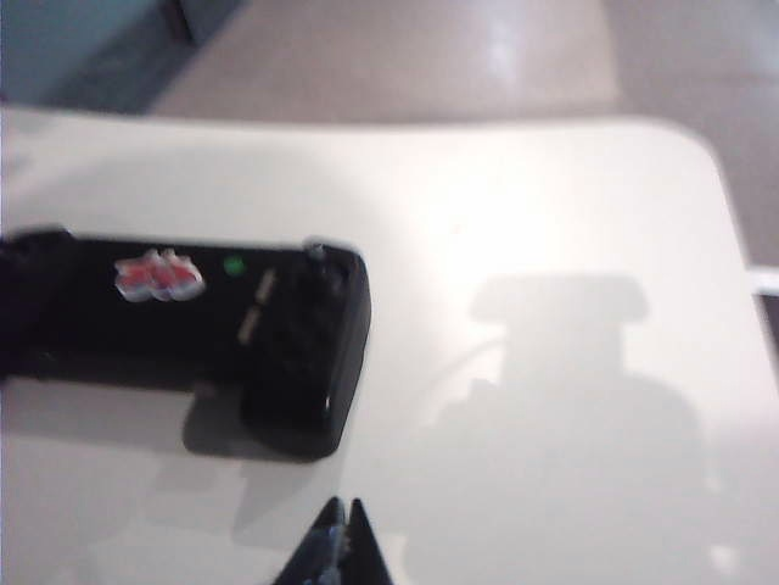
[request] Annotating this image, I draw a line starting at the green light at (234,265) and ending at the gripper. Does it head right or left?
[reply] right
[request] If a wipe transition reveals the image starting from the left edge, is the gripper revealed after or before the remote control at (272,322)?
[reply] after
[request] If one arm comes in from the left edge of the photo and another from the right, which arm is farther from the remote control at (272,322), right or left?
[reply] right
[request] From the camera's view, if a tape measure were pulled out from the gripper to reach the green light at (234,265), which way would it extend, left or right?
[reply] left
